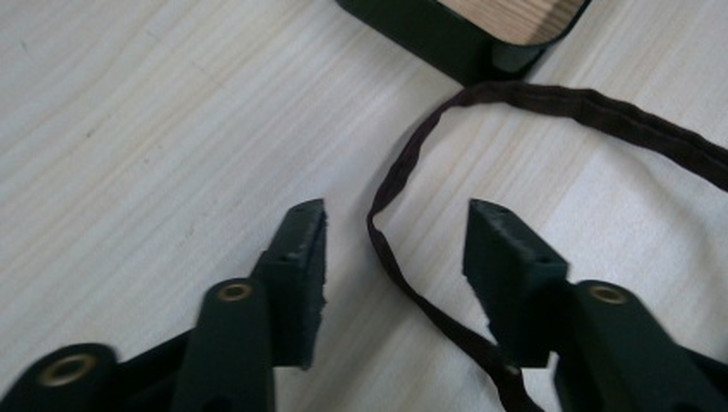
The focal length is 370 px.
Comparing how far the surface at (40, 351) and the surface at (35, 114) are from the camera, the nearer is the surface at (40, 351).
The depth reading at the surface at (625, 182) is 14 cm.
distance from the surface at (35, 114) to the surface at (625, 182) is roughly 23 cm
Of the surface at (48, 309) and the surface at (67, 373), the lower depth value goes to the surface at (67, 373).
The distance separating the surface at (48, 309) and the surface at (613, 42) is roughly 24 cm.
